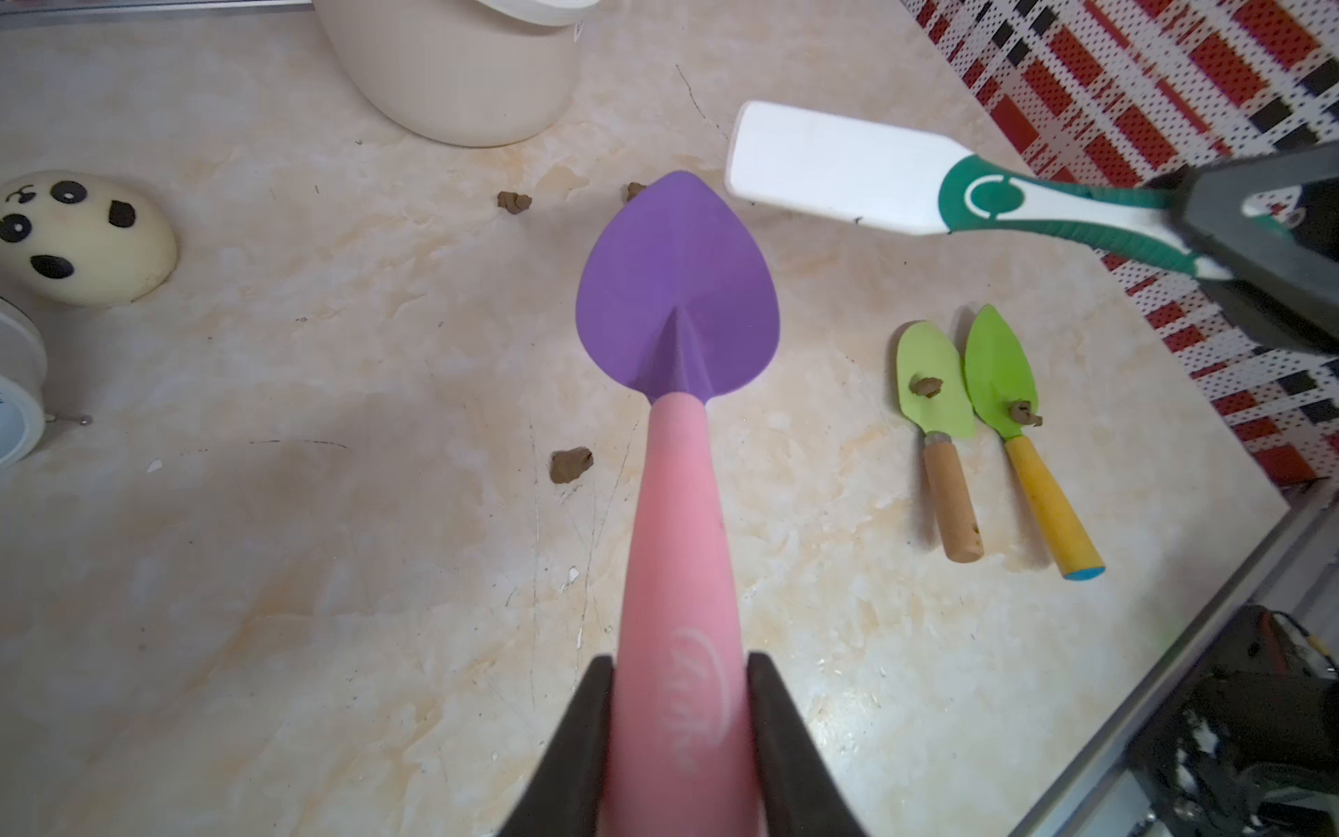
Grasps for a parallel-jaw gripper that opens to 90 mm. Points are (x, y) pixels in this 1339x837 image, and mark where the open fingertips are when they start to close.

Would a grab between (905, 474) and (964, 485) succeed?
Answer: Yes

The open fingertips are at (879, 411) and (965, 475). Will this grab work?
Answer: Yes

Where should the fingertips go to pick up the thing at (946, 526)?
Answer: [[896, 449], [956, 434]]

